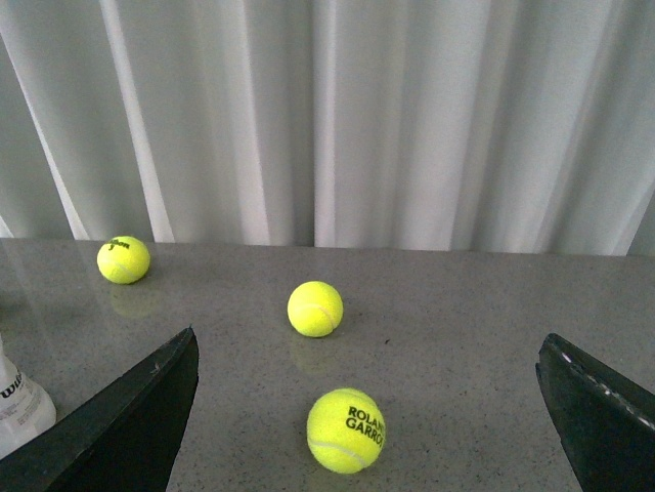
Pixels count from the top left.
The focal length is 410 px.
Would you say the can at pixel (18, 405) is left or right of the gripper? left
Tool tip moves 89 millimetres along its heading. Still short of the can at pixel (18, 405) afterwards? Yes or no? yes
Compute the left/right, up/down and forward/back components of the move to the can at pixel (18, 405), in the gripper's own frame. 280 millimetres to the left / 225 millimetres down / 162 millimetres forward
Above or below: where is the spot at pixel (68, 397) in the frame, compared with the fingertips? below
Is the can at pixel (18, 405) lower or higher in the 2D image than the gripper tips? lower
